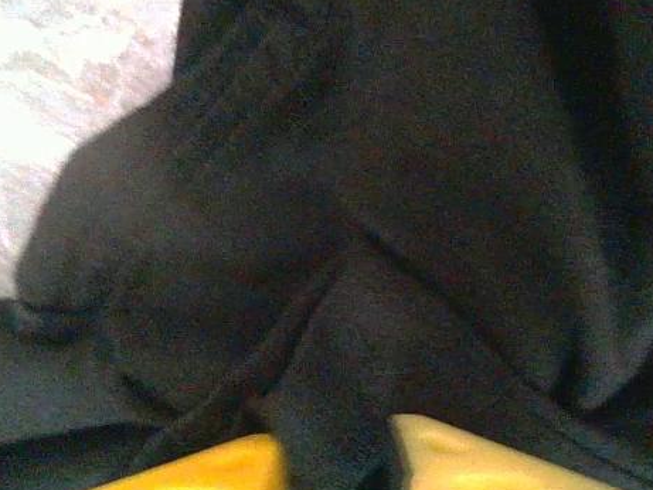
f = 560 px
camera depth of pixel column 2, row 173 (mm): 111
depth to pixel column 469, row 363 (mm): 103
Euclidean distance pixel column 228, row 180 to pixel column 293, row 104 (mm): 18
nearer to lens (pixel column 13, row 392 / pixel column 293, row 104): pixel column 293, row 104
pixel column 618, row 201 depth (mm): 92
